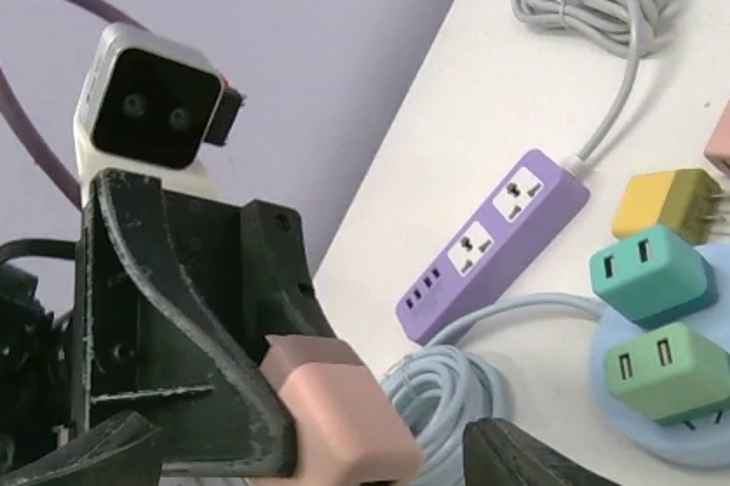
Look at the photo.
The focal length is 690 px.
Moving left or right — which one takes the gripper toward the yellow plug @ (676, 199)?
Answer: right
Where the yellow plug is the reference, is the purple power strip right or left of it in the photo?
Answer: left
gripper goes 17 cm forward, fingertips short of the purple power strip? Answer yes or no.
Answer: yes
